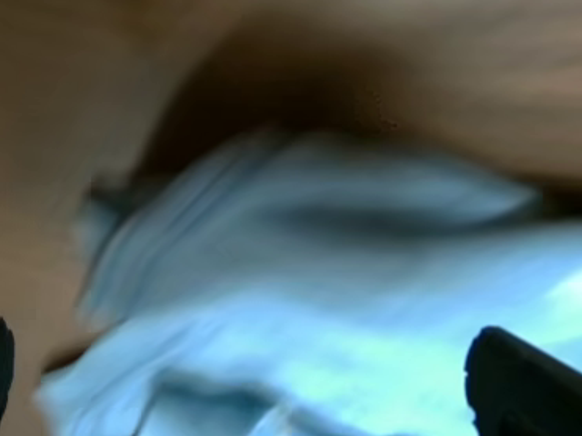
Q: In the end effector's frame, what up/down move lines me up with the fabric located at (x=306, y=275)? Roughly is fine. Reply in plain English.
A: In the tool frame, the vertical correction needed to align with the fabric located at (x=306, y=275) is 0.03 m down.
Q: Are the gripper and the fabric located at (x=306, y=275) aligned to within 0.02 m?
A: No
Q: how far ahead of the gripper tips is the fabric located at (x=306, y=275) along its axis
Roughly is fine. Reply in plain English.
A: The fingertips would come level with the fabric located at (x=306, y=275) after a forward move of 0.06 m.
